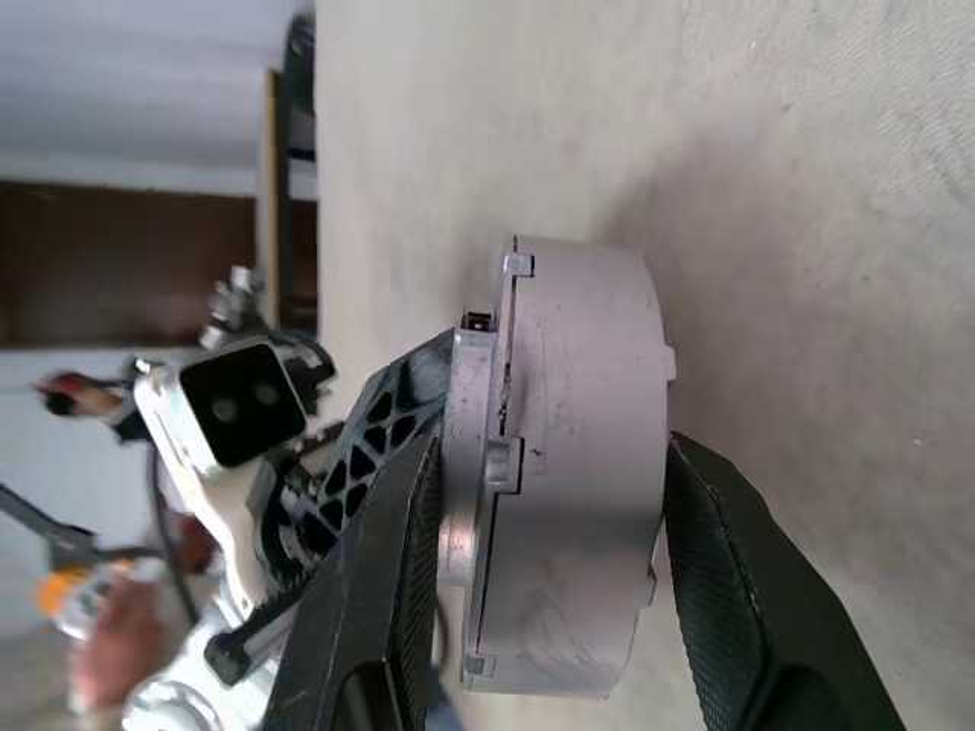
the drum @ (572, 427)_width: 3 cm
real length of the drum @ (572, 427): 8 cm
the drum @ (572, 427) observed depth: 9 cm
